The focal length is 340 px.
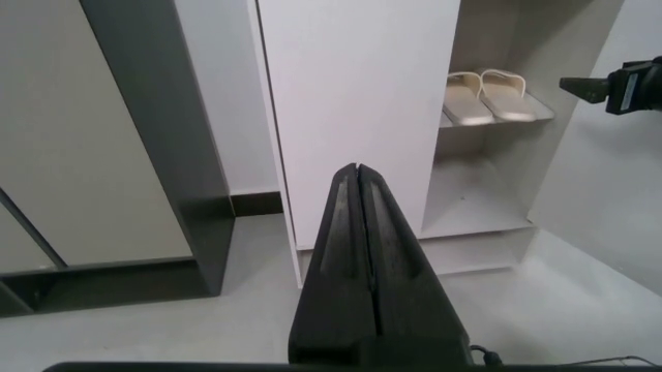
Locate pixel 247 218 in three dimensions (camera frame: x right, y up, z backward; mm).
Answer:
(-232, -79, -953)

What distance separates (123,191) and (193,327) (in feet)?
1.080

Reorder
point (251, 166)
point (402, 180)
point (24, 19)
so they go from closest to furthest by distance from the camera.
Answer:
point (24, 19), point (402, 180), point (251, 166)

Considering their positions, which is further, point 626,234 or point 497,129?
point 497,129

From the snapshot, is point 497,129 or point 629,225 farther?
point 497,129

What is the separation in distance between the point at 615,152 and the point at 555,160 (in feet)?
0.322

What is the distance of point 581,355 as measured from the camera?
638 millimetres

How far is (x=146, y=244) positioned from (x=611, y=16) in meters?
0.844

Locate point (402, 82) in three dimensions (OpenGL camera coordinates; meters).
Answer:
(0.104, 0.154, -0.477)

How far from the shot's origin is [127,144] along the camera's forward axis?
50.1cm

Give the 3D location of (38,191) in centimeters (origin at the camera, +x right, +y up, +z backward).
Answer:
(-47.0, -0.2, -53.9)

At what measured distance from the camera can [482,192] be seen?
0.768m

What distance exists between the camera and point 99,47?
416 mm

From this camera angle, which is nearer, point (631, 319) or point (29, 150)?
point (29, 150)

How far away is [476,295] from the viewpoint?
740 mm

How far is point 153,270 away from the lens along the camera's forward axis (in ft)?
2.599

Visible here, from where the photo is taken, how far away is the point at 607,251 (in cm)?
58.0

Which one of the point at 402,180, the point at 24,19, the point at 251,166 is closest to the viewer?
the point at 24,19

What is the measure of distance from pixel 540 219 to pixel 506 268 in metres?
0.172

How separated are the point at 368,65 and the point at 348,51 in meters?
0.035

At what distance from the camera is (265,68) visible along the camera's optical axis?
0.447m

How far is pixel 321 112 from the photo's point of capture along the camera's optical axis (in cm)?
49.5

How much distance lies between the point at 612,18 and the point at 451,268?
1.732ft
